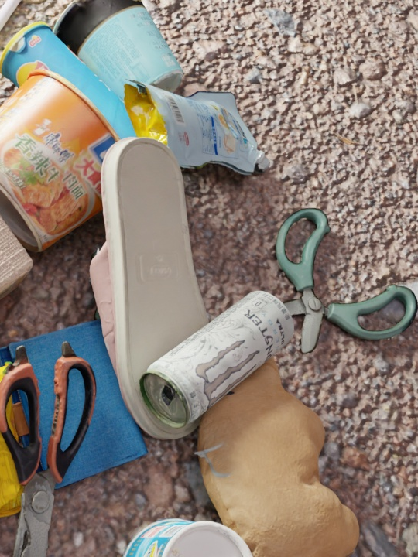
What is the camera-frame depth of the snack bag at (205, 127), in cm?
74.0
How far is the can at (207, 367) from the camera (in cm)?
61.7
